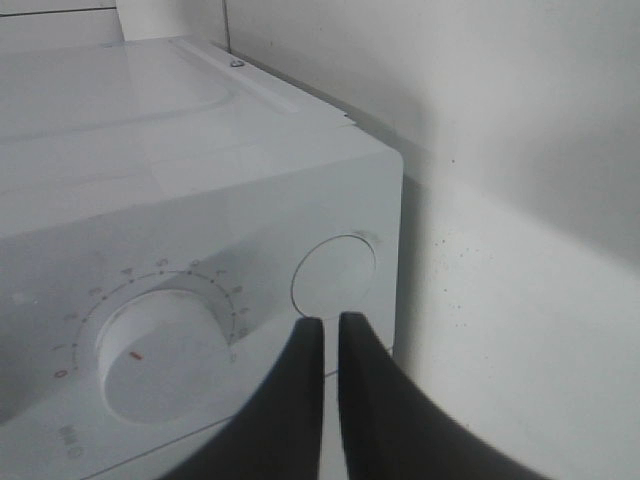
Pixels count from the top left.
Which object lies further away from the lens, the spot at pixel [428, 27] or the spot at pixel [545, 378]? It's the spot at pixel [428, 27].
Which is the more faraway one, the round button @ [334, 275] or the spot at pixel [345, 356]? It's the round button @ [334, 275].
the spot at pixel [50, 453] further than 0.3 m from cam no
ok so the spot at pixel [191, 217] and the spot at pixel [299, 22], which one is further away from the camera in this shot The spot at pixel [299, 22] is further away.
